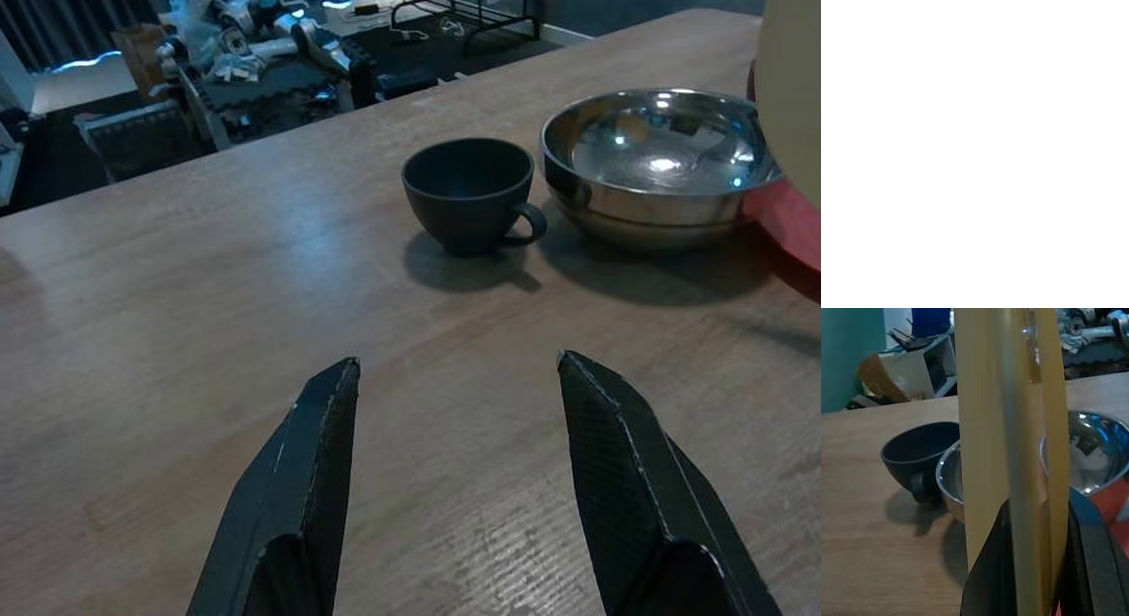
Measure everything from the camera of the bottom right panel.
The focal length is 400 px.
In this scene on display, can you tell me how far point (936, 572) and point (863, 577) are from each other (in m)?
0.067

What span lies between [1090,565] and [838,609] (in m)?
0.302

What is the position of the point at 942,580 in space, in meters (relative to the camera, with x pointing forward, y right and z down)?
(0.325, -0.025, 0.094)

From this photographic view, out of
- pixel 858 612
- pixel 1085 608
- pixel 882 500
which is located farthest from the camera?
pixel 882 500

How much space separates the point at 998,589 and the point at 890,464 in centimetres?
34.0

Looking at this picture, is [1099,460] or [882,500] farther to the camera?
[882,500]

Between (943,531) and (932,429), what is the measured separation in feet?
0.454

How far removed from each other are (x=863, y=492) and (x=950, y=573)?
21.2cm

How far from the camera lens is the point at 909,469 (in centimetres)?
39.1

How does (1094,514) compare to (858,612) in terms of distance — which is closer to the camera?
(1094,514)

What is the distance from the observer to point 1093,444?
33.3cm

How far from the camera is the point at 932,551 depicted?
1.188ft

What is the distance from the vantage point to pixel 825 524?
45.5 centimetres

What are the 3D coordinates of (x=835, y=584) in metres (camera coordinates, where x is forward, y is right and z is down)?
(0.355, -0.119, 0.105)

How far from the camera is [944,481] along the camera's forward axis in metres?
0.352

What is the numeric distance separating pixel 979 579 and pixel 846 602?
0.965 feet

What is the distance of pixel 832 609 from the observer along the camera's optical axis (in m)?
0.328

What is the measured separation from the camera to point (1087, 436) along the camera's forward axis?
0.342 meters

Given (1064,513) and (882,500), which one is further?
(882,500)

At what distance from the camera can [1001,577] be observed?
0.235ft

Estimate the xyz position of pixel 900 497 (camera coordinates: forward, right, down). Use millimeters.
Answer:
(466, -85, 39)

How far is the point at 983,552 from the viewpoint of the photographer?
78 millimetres

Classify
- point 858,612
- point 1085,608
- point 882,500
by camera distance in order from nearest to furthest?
point 1085,608 → point 858,612 → point 882,500
